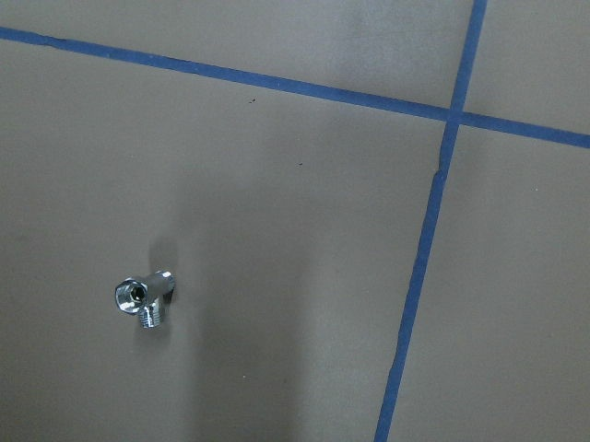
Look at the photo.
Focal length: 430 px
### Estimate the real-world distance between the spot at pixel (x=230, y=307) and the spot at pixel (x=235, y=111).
16.1 cm.

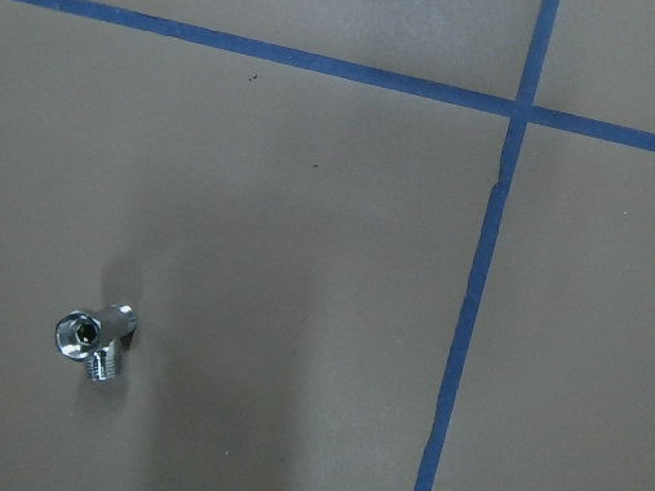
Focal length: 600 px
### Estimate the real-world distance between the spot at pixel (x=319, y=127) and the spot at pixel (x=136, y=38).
12.5 cm.

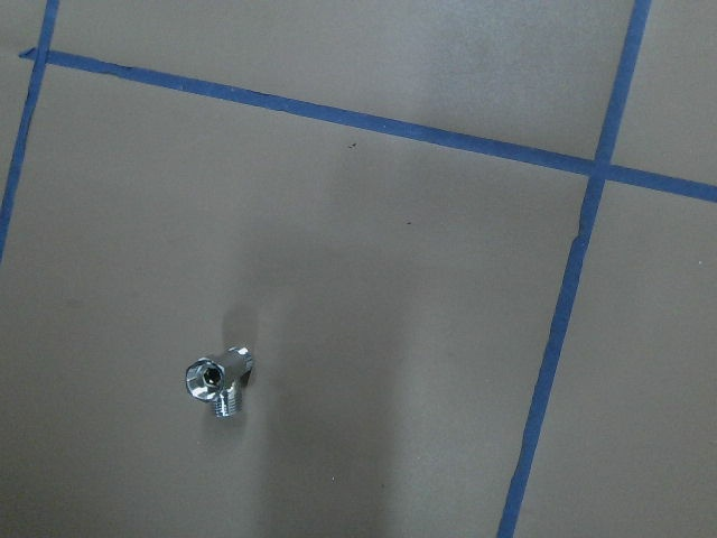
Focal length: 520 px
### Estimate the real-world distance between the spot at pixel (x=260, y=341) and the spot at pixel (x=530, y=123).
23.1 cm.

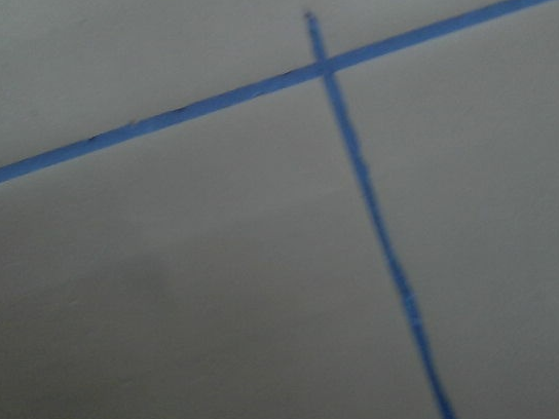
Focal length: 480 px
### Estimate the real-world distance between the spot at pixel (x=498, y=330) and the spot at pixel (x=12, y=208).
33.8 cm.

